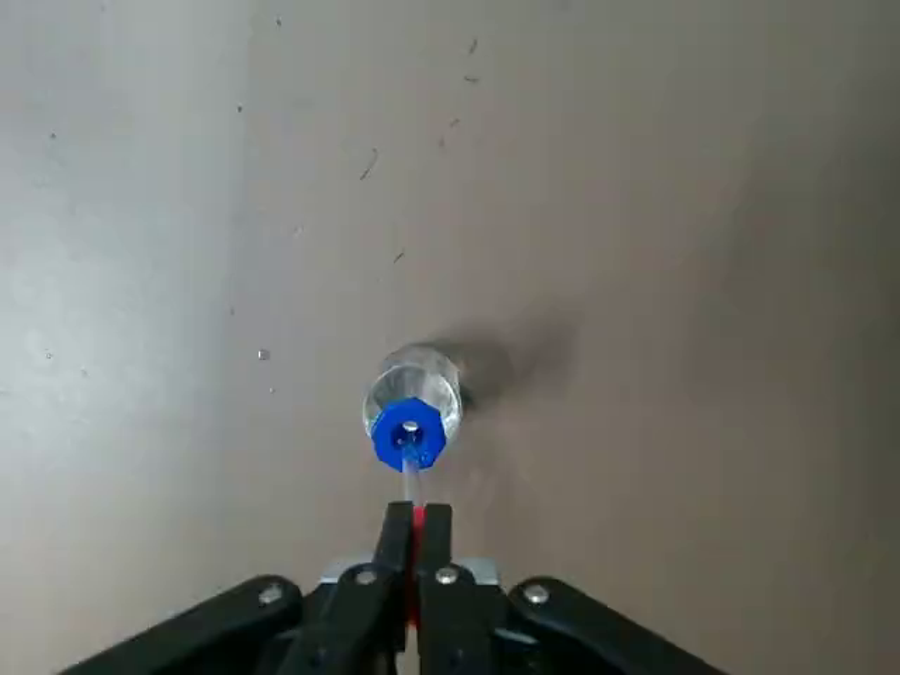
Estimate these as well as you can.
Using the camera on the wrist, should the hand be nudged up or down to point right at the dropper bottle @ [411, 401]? Up from the camera's view.
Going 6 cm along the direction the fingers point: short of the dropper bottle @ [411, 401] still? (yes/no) yes
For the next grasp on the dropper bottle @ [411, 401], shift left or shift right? Going by the photo, left.
